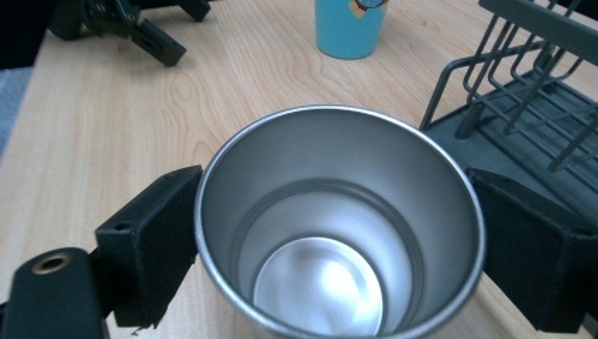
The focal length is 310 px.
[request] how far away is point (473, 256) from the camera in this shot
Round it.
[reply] Roughly 7 centimeters from the viewpoint.
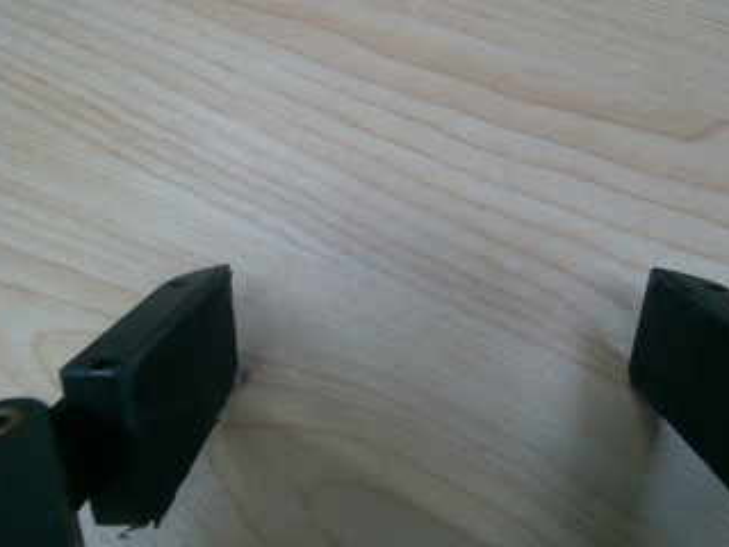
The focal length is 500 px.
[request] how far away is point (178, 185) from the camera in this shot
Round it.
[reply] Roughly 13 centimeters from the viewpoint.
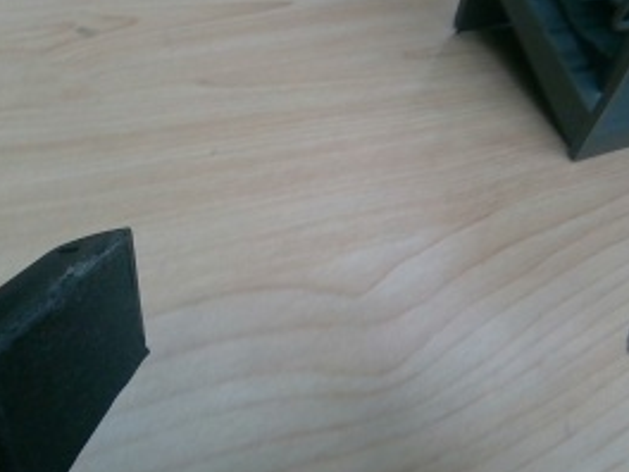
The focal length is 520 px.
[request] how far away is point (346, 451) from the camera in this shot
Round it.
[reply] Roughly 12 centimeters from the viewpoint.
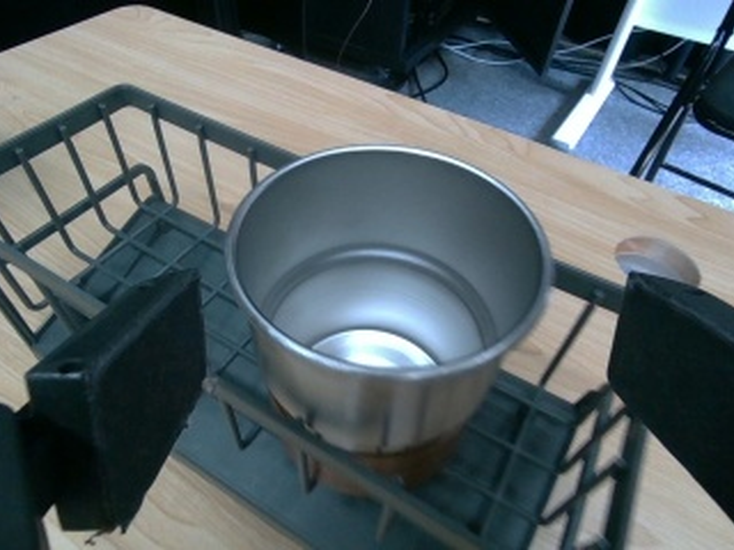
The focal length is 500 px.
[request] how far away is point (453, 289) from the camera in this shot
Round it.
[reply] Roughly 17 centimeters from the viewpoint.
